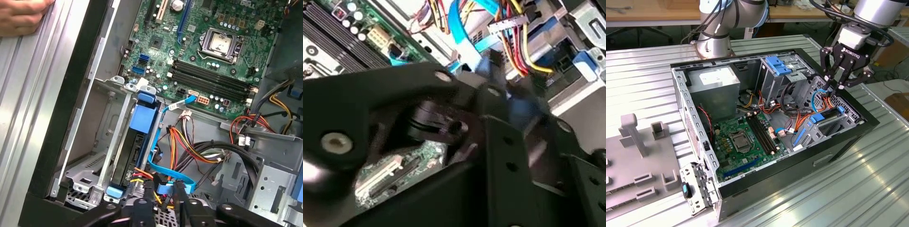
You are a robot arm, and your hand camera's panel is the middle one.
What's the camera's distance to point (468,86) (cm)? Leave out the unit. 11.6
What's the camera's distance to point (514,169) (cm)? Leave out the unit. 8.4
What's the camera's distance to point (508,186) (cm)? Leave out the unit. 7.6
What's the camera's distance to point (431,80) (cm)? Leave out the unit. 10.5
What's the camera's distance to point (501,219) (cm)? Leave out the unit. 6.7
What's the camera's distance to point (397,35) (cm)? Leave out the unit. 34.0
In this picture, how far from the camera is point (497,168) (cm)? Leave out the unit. 8.0
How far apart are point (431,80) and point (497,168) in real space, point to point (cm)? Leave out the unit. 3.9
